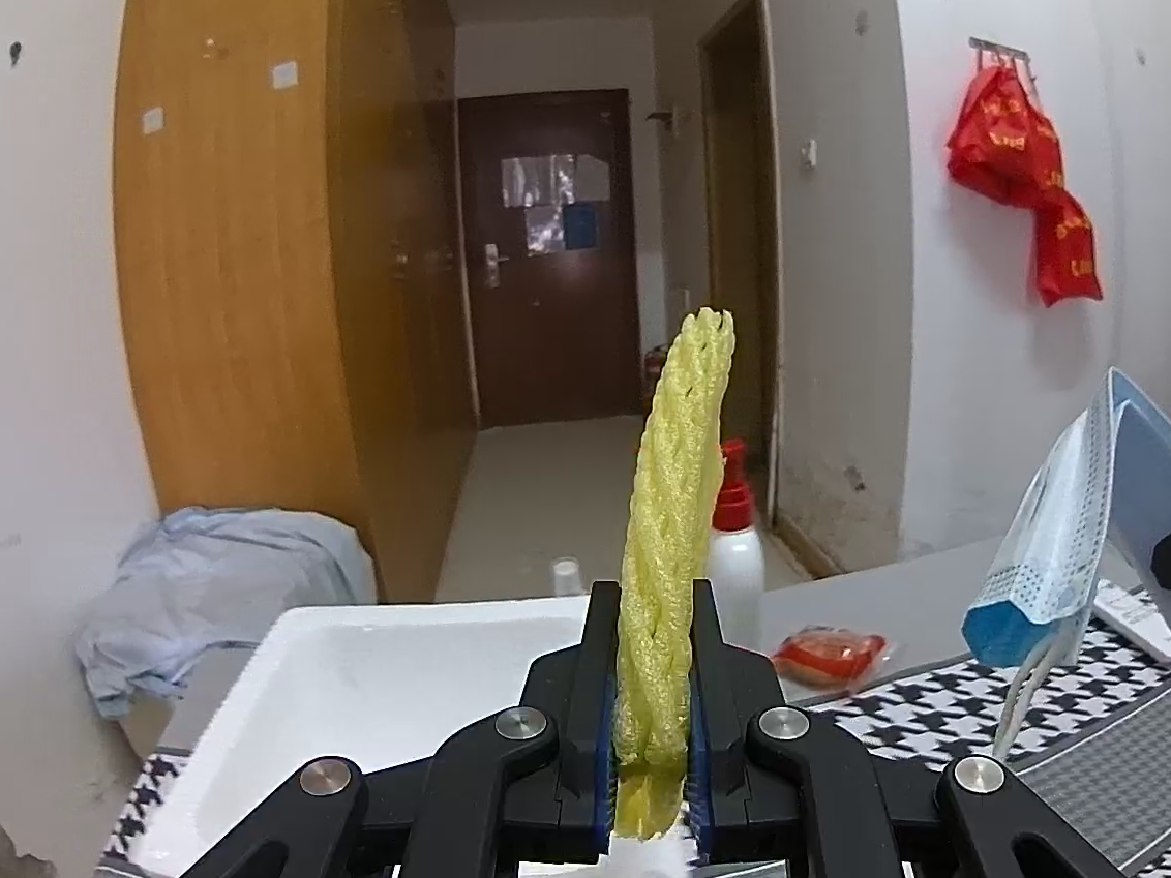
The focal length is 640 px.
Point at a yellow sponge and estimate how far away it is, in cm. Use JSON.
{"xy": [681, 467], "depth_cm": 11.9}
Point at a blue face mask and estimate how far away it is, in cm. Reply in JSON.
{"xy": [1122, 478], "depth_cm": 15.2}
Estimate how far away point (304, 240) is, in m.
1.165
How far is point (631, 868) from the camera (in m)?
0.147
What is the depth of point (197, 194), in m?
1.076
